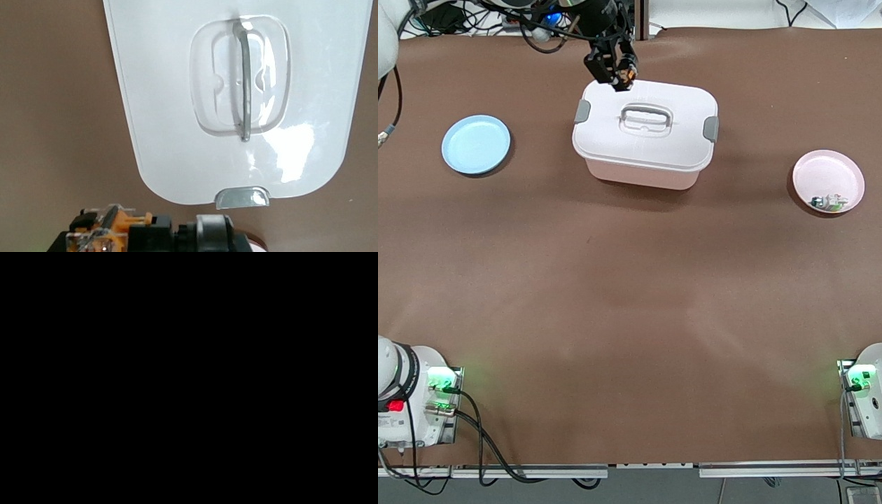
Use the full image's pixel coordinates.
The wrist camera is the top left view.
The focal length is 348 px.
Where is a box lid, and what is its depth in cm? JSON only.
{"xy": [315, 16], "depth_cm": 30.7}
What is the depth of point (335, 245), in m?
0.69
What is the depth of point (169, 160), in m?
0.39
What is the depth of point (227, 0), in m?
0.30
